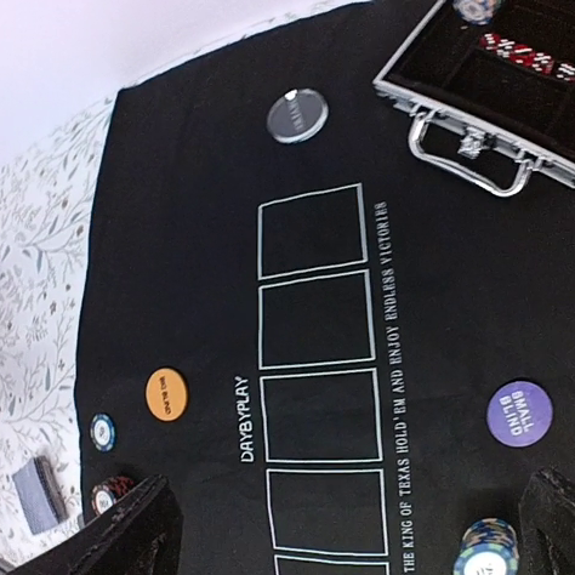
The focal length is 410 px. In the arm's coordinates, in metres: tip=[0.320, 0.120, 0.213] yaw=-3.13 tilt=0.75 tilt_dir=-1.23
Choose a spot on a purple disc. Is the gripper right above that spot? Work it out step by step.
Purple disc: at (519, 415)
Where the gripper would land: (432, 429)
Offset right in the picture ≈ 0.063 m
Offset up in the picture ≈ 0.006 m
Picture right, in the arm's axes = (cos(yaw), sin(yaw)) = (cos(-3.13), sin(-3.13)) = (-1.000, -0.012)
Picture up, in the arm's axes = (-sin(yaw), cos(yaw)) = (0.012, -1.000)
Move = offset right × picture right + offset up × picture up = 0.063 × (-1.000, -0.012) + 0.006 × (0.012, -1.000) = (-0.063, -0.007) m
Goal = tip + move = (0.320, 0.120) + (-0.063, -0.007) = (0.257, 0.113) m
Distance to move = √((-0.063)² + (-0.007)²) = 0.063 m
Lined up (within 0.02 m)? 0.063 ≥ 0.02, so no
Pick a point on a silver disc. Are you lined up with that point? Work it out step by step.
Silver disc: at (299, 114)
Where the gripper would land: (432, 429)
Offset right in the picture ≈ -0.104 m
Offset up in the picture ≈ 0.287 m
Picture right, in the arm's axes = (cos(yaw), sin(yaw)) = (cos(-3.13), sin(-3.13)) = (-1.000, -0.012)
Picture up, in the arm's axes = (-sin(yaw), cos(yaw)) = (0.012, -1.000)
Move = offset right × picture right + offset up × picture up = -0.104 × (-1.000, -0.012) + 0.287 × (0.012, -1.000) = (0.107, -0.286) m
Goal = tip + move = (0.320, 0.120) + (0.107, -0.286) = (0.427, -0.166) m
Distance to move = √(0.107² + (-0.286)²) = 0.305 m
Lined up (within 0.02 m)? 0.305 ≥ 0.02, so no
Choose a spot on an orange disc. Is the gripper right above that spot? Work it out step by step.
Orange disc: at (166, 387)
Where the gripper would land: (432, 429)
Offset right in the picture ≈ -0.237 m
Offset up in the picture ≈ 0.032 m
Picture right, in the arm's axes = (cos(yaw), sin(yaw)) = (cos(-3.13), sin(-3.13)) = (-1.000, -0.012)
Picture up, in the arm's axes = (-sin(yaw), cos(yaw)) = (0.012, -1.000)
Move = offset right × picture right + offset up × picture up = -0.237 × (-1.000, -0.012) + 0.032 × (0.012, -1.000) = (0.237, -0.029) m
Goal = tip + move = (0.320, 0.120) + (0.237, -0.029) = (0.557, 0.091) m
Distance to move = √(0.237² + (-0.029)²) = 0.239 m
Lined up (within 0.02 m)? 0.239 ≥ 0.02, so no
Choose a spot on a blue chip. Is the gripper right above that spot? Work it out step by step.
Blue chip: at (102, 427)
Where the gripper would land: (432, 429)
Offset right in the picture ≈ -0.332 m
Offset up in the picture ≈ -0.015 m
Picture right, in the arm's axes = (cos(yaw), sin(yaw)) = (cos(-3.13), sin(-3.13)) = (-1.000, -0.012)
Picture up, in the arm's axes = (-sin(yaw), cos(yaw)) = (0.012, -1.000)
Move = offset right × picture right + offset up × picture up = -0.332 × (-1.000, -0.012) + (-0.015) × (0.012, -1.000) = (0.332, 0.019) m
Goal = tip + move = (0.320, 0.120) + (0.332, 0.019) = (0.652, 0.139) m
Distance to move = √(0.332² + 0.019²) = 0.333 m
Lined up (within 0.02 m)? 0.333 ≥ 0.02, so no
